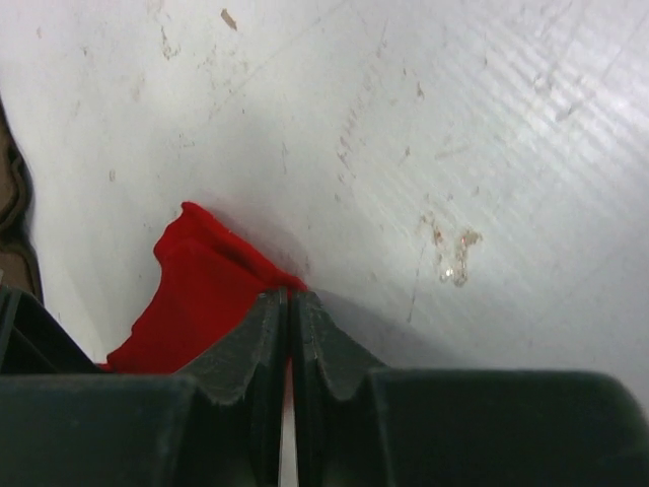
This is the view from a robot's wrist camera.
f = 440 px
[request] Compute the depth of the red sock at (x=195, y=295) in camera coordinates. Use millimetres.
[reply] approximately 177 mm
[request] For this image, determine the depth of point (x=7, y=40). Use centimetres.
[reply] approximately 32 cm
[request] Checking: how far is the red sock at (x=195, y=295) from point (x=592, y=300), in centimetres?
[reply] approximately 14 cm
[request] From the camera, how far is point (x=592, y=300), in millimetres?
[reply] approximately 103 mm
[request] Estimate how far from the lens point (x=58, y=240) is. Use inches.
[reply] approximately 11 in
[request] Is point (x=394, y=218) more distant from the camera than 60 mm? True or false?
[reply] true
